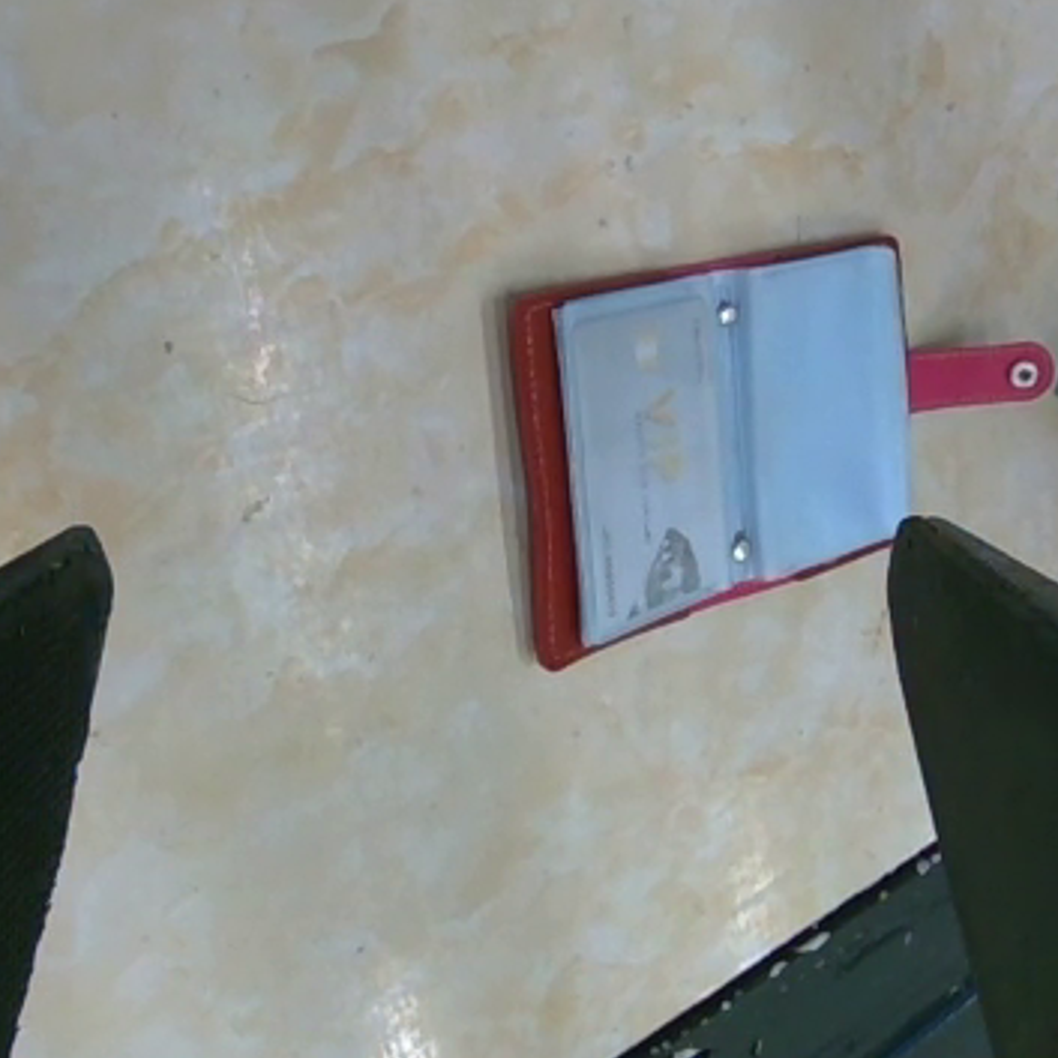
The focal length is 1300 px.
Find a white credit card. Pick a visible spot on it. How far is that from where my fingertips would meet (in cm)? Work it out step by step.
Where the fingertips would meet: at (506, 553), depth ~ 14.9 cm
White credit card: at (639, 340), depth ~ 36.1 cm
Ahead = object depth - fingertip depth = 36.1 - 14.9 = 21.2 cm
Right of the fingertips ~ 3.7 cm
Down from the fingertips ~ -3.2 cm
Straight-line distance = sqrt(ahead**2 + right**2 + down**2) = sqrt(21.2**2 + 3.7**2 + (-3.2)**2) = 21.8 cm
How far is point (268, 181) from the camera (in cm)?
30.5
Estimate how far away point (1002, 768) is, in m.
0.12
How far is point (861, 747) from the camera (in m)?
0.45
